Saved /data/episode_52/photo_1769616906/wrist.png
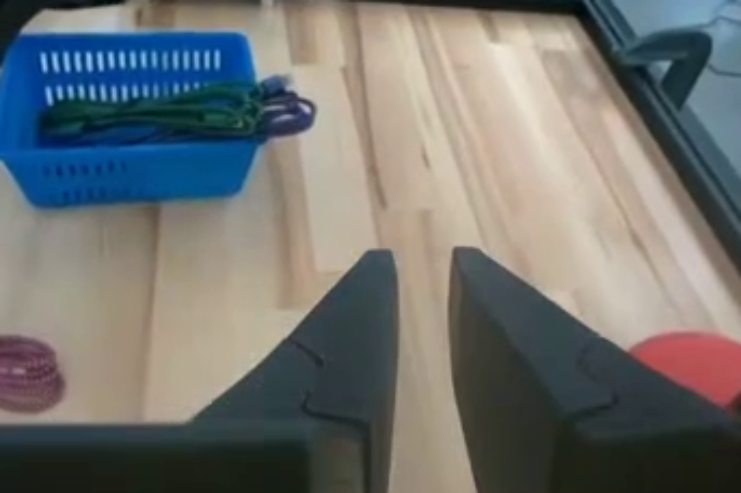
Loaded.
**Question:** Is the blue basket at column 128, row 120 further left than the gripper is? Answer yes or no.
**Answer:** yes

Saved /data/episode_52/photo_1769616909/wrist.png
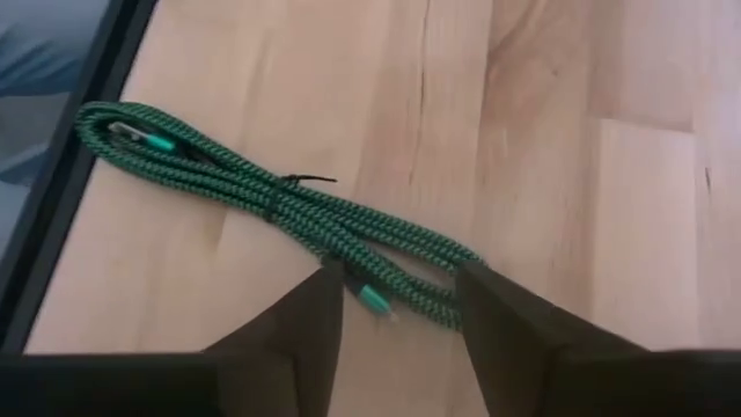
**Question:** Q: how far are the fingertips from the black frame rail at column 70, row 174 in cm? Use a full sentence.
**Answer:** The black frame rail at column 70, row 174 sits 13.7 cm from the gripper's fingertips.

